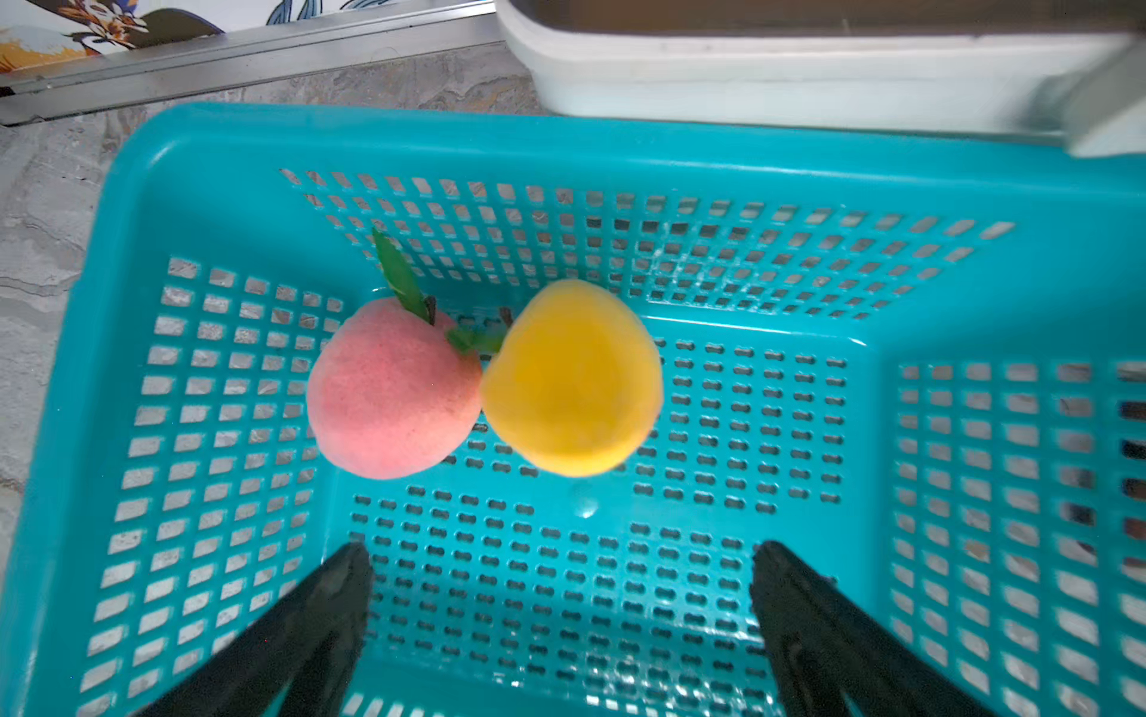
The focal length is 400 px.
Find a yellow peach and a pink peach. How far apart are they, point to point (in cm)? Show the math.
Yellow peach: pixel (570, 380), depth ≈ 13.8 cm
Pink peach: pixel (390, 391), depth ≈ 15.5 cm
Difference across the image ≈ 7.0 cm
Depth difference = 15.5 - 13.8 = 1.7 cm
Total distance = sqrt(difference across the image^2 + depth difference^2) = sqrt(7.0^2 + 1.7^2) = 7.2 cm
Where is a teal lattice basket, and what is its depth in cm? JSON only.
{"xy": [620, 149], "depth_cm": 11.9}
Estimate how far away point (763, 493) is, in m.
0.20
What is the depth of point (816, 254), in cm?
15.1
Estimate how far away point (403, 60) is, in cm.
25.3
